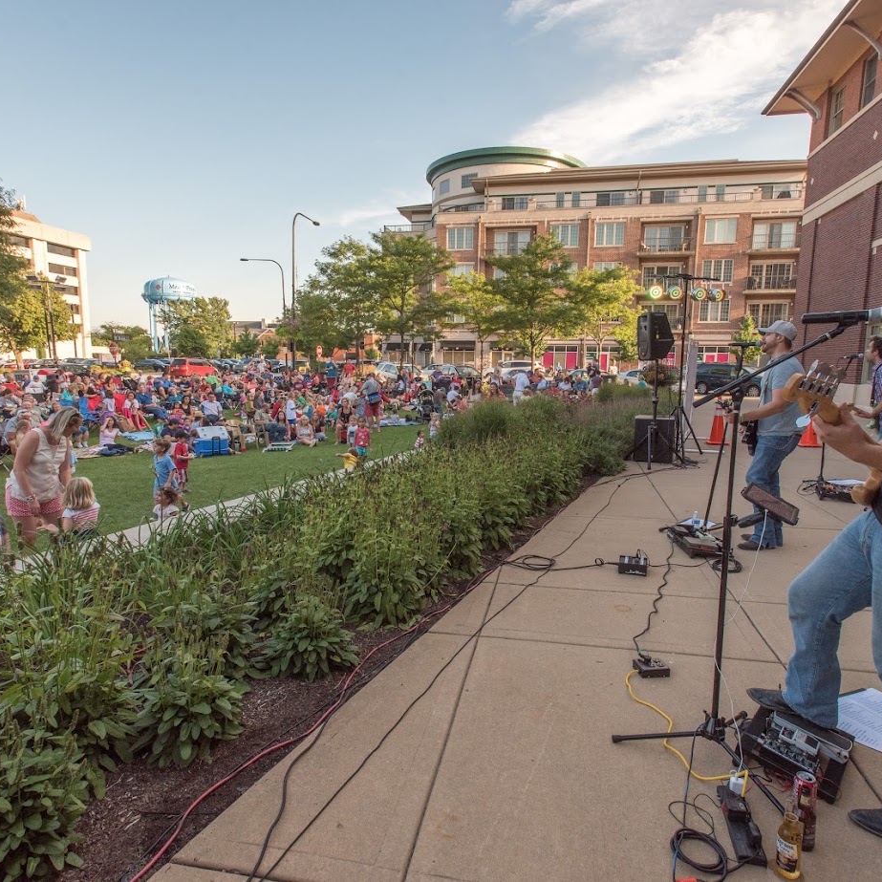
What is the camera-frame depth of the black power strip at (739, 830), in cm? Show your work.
Opposite edges: (727, 785), (751, 864)
Physical size across the line of sight ≈ 31.1 cm
Size in the image = sqrt((751 - 727)^2 + (864 - 785)^2) = 83 px
Focal length ≈ 600 px
Distance = focal length * physical size / size in the image = 600 * 31.1 / 83 = 224.8 cm
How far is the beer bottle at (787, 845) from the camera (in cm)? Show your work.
Opposite edges: (789, 811), (787, 879)
Physical size across the line of sight ≈ 23.5 cm
Size in the image = sqrt((789 - 787)^2 + (879 - 811)^2) = 68 px
Distance = focal length * physical size / size in the image = 600 * 23.5 / 68 = 207.4 cm
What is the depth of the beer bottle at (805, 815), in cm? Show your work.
Opposite edges: (805, 771), (804, 850)
Physical size across the line of sight ≈ 28.9 cm
Size in the image = sqrt((805 - 804)^2 + (850 - 771)^2) = 79 px
Distance = focal length * physical size / size in the image = 600 * 28.9 / 79 = 219.5 cm
